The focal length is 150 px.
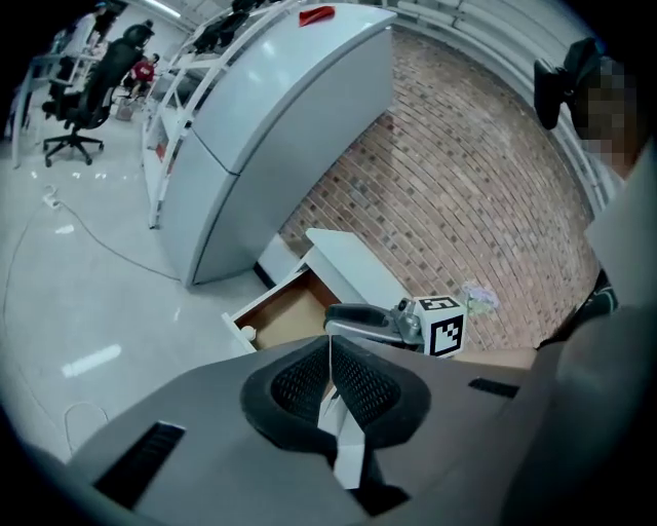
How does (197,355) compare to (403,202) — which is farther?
(403,202)

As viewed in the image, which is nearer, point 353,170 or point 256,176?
point 256,176

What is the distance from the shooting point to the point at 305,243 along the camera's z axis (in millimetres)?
1079

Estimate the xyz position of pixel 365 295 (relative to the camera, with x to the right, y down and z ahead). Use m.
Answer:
(0.086, 0.081, 0.364)

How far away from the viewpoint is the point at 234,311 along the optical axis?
0.834 metres

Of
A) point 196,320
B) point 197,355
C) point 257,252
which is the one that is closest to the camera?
point 197,355

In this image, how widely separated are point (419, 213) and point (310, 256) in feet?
2.438

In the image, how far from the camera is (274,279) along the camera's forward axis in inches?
45.29

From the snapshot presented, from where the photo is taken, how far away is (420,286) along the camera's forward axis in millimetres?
885

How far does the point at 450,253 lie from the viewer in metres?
0.796

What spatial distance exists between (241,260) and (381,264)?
0.910 m

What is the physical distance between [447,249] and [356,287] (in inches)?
31.09

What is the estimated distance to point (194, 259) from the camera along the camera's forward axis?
0.600 meters

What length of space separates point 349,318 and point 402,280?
779mm

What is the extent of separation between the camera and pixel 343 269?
14.16 inches

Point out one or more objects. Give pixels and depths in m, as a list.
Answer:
- tall grey cabinet (278, 123): 0.405 m

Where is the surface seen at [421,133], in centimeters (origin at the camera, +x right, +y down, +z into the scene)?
(56.3, -79.9, 71.1)

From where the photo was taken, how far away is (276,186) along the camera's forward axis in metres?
0.679
